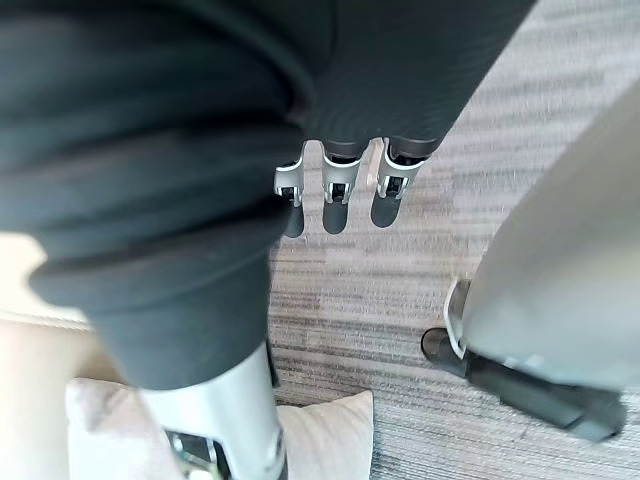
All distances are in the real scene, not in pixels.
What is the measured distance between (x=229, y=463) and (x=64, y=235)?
0.190 feet

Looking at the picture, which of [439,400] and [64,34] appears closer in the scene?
[64,34]

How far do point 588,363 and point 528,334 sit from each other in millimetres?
23

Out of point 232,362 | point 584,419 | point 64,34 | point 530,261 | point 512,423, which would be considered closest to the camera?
point 64,34

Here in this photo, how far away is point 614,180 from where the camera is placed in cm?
8.8

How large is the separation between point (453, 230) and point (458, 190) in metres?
0.076

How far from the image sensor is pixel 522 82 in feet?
1.820

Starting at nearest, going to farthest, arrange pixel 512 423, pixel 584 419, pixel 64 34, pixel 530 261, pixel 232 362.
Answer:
pixel 64 34 → pixel 232 362 → pixel 530 261 → pixel 584 419 → pixel 512 423

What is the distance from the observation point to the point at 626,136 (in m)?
0.085

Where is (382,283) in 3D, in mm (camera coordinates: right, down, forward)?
(130, 58, 562)

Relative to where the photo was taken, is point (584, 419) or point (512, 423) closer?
point (584, 419)

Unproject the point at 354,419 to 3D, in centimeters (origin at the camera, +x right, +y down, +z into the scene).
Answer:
(6.5, 26.0, 47.1)

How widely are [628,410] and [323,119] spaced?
59.9cm

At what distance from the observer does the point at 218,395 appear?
0.204 feet

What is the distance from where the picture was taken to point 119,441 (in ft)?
0.961

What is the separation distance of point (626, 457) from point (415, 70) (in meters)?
0.608

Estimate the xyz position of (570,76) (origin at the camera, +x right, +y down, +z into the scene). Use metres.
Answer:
(0.454, -0.311, 0.525)

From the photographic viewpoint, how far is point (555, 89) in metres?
0.528

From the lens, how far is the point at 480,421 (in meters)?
0.458

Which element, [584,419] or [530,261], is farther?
[584,419]

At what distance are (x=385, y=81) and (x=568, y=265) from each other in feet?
0.311

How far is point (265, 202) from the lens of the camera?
0.194 ft

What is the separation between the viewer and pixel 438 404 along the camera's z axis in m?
0.481
